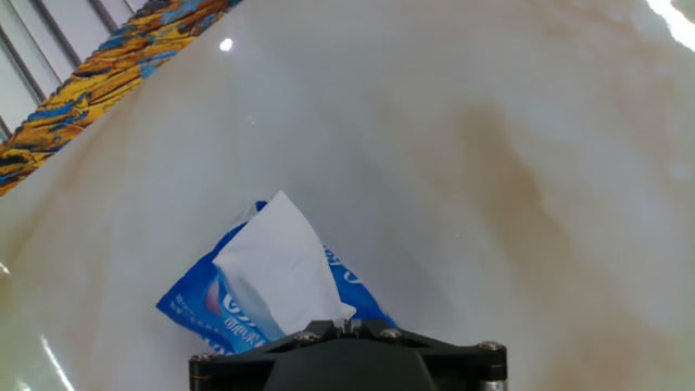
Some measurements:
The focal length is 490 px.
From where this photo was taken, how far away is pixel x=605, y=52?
It's 330 millimetres away.
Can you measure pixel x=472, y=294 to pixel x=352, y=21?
About 211 millimetres.
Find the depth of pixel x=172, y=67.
Approximately 370 millimetres.
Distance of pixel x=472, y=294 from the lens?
The camera is 330 millimetres from pixel x=472, y=294.
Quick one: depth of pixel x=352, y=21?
About 355 millimetres from the camera.
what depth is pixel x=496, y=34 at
About 341 millimetres from the camera.
